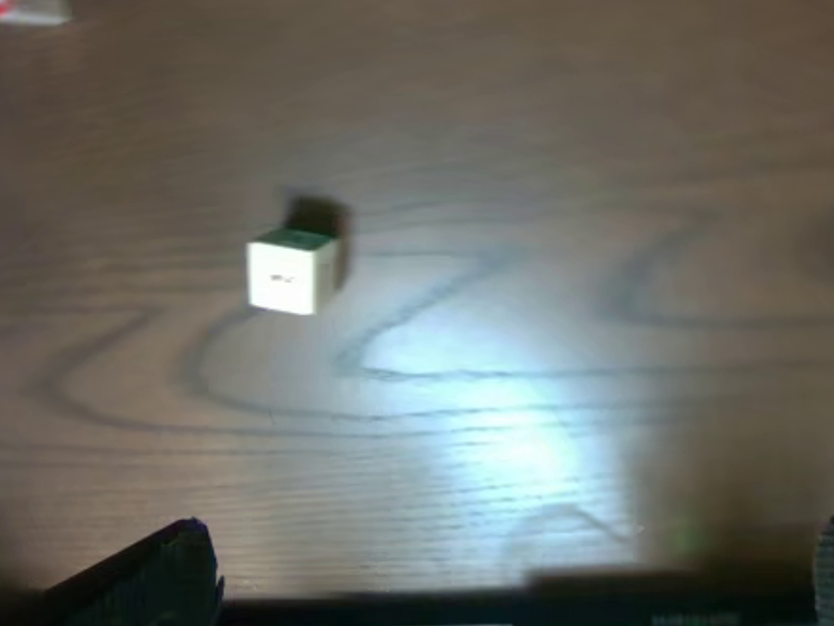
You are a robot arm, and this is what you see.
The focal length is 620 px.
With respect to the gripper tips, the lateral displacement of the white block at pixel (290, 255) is 9.6 cm to the left.
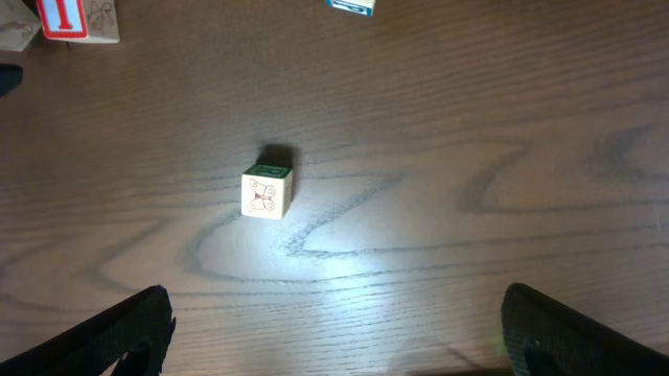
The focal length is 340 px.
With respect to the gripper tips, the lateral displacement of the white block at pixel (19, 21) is 22.1 cm to the left.
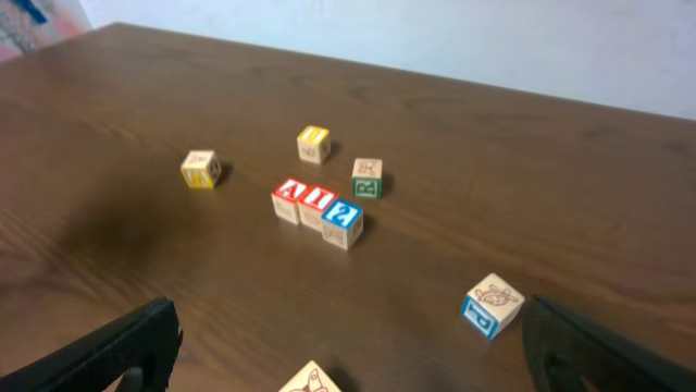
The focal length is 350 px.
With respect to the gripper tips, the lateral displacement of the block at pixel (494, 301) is 10.8 cm to the right.
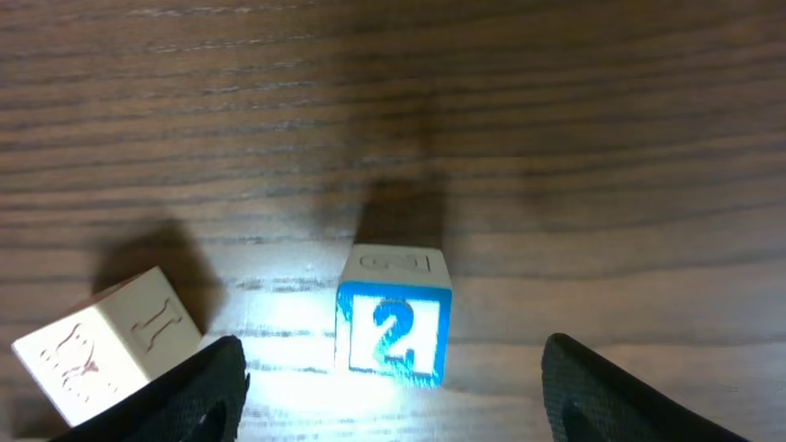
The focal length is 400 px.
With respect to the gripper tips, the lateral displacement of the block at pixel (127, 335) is 7.3 cm to the left.
